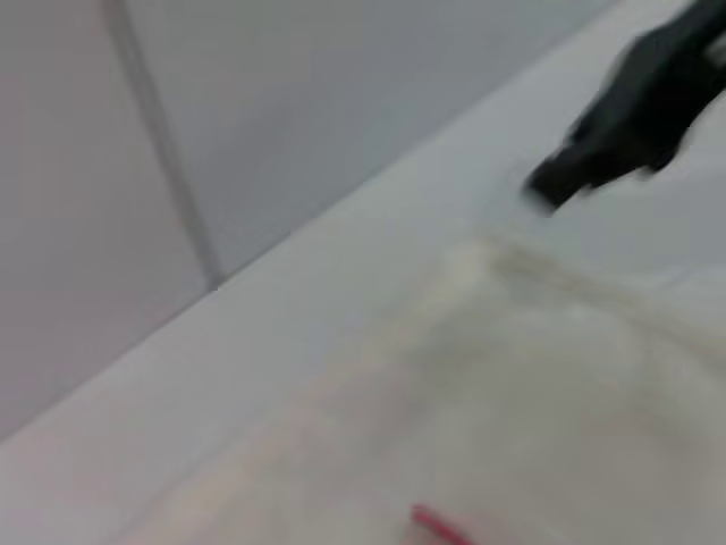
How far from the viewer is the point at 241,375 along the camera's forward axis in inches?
15.69

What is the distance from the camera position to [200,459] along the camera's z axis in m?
0.36

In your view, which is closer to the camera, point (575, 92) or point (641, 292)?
point (641, 292)

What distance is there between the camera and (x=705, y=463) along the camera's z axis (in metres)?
0.31

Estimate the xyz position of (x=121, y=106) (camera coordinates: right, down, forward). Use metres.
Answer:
(-0.120, -0.087, 0.357)

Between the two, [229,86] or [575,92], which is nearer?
[229,86]

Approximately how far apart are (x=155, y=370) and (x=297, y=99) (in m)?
0.19

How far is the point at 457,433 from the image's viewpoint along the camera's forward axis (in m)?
0.34

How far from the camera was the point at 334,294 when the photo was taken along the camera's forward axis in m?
0.43

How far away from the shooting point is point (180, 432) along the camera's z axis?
0.38m

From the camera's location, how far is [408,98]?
0.51 m

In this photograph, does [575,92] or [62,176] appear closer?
[62,176]

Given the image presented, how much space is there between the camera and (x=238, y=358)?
40.9 cm

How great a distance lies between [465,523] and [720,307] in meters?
0.18

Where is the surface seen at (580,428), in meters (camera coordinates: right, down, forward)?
(0.107, 0.073, 0.330)

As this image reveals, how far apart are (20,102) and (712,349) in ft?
1.16

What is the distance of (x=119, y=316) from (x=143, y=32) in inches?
6.41

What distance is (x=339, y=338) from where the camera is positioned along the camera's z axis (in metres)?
0.41

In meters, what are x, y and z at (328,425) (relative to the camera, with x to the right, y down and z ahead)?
(-0.014, 0.078, 0.360)

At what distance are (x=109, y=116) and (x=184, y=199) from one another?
0.223ft

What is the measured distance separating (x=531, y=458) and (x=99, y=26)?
0.948ft
